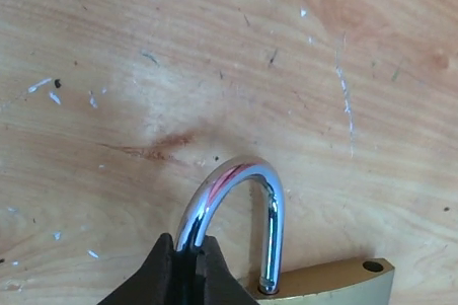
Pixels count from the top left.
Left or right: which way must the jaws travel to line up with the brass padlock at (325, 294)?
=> right
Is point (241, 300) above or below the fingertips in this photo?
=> below
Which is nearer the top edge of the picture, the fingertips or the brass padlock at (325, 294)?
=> the fingertips
